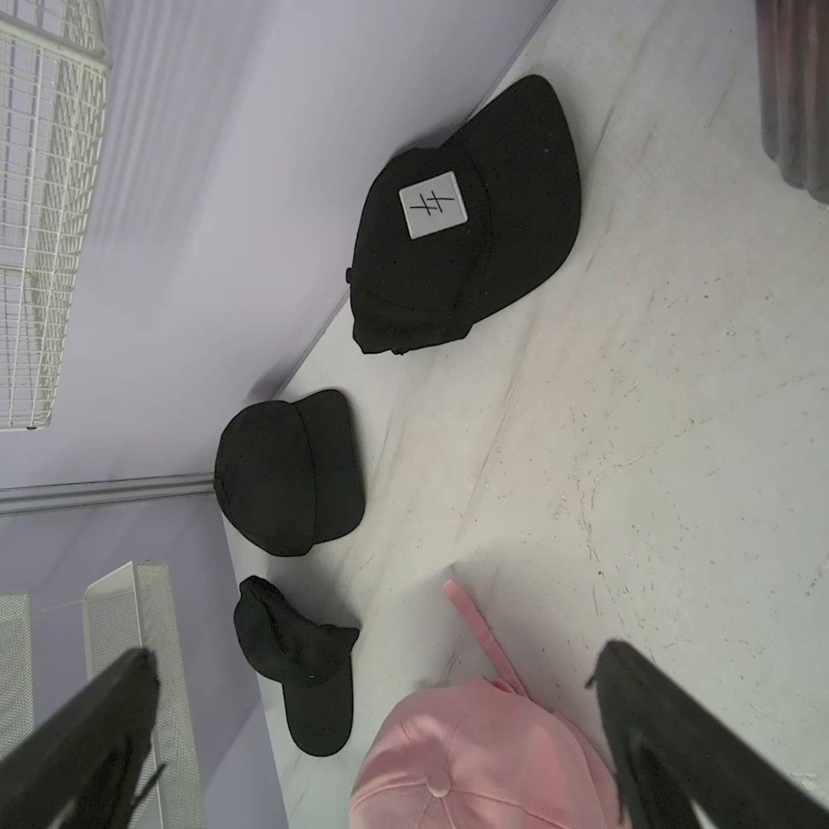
### In this image, should the gripper shift left or right to widen the gap between itself and the black cap at [459, 243]?
Left.

### is the brim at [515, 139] close enough for the fingertips if they can only reach 0.6 metres? Answer yes or no.
Yes.

### The location of the pink cap at [473, 758]: how do I move the white tag at [432, 199] there, using the camera's left/right, up/down and forward/back?
Right 0.018 metres, down 0.394 metres and back 0.084 metres.

### Should the gripper move up or down in the image if it needs to get away from the black cap at [459, 243]?
Down.

